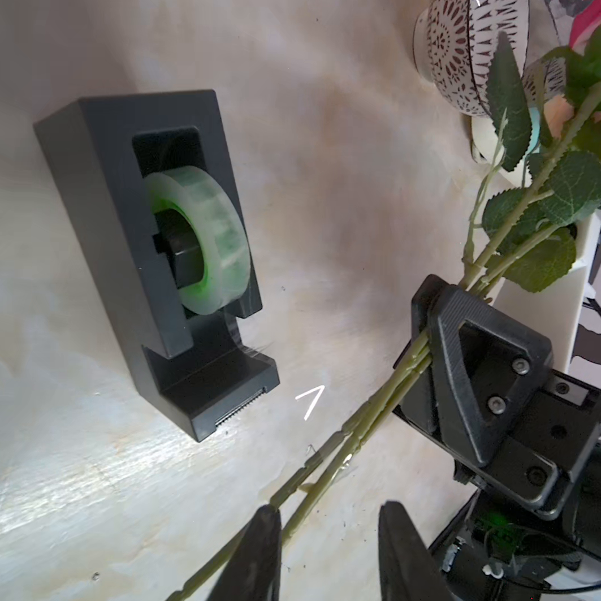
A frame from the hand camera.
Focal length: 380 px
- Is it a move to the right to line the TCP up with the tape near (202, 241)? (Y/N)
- N
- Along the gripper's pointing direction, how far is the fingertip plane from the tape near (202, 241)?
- 57 mm from the fingertips.
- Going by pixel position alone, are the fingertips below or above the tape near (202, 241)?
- In the picture, the fingertips are below the tape near (202, 241).
